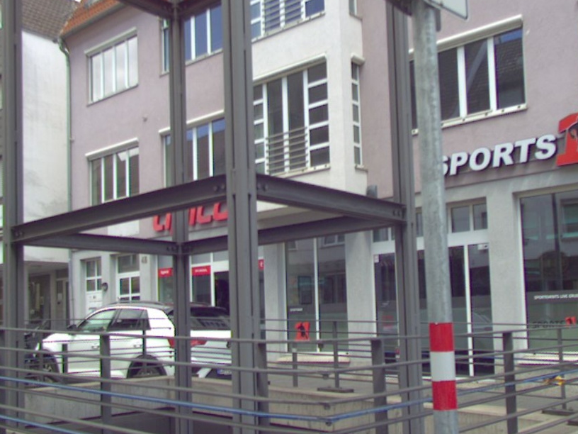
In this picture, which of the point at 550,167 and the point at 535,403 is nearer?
the point at 535,403

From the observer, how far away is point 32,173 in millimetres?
23077

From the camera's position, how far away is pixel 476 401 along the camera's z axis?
35.5ft

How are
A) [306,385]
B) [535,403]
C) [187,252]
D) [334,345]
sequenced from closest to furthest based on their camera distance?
[187,252] < [535,403] < [306,385] < [334,345]

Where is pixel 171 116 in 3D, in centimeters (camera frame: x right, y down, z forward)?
(-111, -91, 670)

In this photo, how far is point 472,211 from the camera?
1316 centimetres

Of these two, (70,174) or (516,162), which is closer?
(516,162)

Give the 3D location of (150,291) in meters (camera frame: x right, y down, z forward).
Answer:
(-3.62, 1.91, 18.25)

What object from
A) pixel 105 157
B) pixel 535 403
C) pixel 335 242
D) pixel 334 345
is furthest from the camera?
pixel 105 157

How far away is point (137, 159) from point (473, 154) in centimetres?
957

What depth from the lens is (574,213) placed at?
49.3ft

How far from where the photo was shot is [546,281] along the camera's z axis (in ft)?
43.5

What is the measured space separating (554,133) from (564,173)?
65 cm

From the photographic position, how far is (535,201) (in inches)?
558

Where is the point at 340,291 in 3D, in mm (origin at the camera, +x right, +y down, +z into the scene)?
(1236, 1759, 17227)

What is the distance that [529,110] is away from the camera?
12247 mm

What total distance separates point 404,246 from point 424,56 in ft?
8.95

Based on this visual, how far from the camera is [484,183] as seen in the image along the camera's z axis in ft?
41.7

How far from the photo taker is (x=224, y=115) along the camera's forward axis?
369 cm

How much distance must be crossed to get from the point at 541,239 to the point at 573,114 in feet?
16.9

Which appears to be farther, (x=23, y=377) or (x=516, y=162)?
(x=516, y=162)

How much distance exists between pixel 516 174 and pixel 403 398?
4.25m

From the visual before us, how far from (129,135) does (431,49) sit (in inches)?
697
